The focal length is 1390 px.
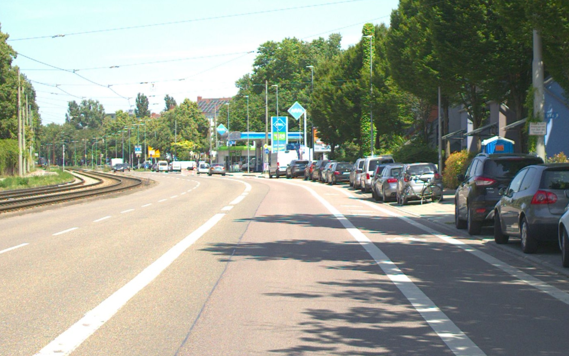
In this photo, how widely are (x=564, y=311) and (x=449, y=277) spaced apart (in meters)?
4.10

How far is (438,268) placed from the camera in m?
20.6

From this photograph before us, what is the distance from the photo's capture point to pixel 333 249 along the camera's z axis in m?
23.9

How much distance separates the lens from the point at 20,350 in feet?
36.3

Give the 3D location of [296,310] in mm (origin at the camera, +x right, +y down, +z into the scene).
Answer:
(126, 1353, 14328)

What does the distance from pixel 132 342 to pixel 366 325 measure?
256cm

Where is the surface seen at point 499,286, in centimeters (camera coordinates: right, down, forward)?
(274, 137, 1771)

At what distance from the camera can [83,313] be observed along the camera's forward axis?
1382cm

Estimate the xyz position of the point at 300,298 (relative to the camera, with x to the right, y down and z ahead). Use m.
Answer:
(0.17, 1.33, 15.52)

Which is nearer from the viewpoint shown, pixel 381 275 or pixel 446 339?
pixel 446 339

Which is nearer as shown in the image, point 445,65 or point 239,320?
point 239,320

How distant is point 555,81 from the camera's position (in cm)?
5308

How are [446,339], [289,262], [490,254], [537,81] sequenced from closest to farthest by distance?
1. [446,339]
2. [289,262]
3. [490,254]
4. [537,81]

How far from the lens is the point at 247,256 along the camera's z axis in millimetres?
21939

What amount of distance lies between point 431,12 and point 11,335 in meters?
58.3

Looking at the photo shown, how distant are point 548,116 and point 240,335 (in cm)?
3545

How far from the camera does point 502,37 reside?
54799 millimetres

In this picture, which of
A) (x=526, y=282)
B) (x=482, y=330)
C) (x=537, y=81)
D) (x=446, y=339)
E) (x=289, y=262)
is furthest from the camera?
(x=537, y=81)

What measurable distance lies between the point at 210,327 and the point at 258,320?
800 millimetres

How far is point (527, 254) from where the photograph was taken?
2356 cm

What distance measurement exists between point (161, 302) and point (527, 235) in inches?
422

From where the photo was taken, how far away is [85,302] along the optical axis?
14939 mm

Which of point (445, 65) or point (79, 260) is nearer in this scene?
point (79, 260)
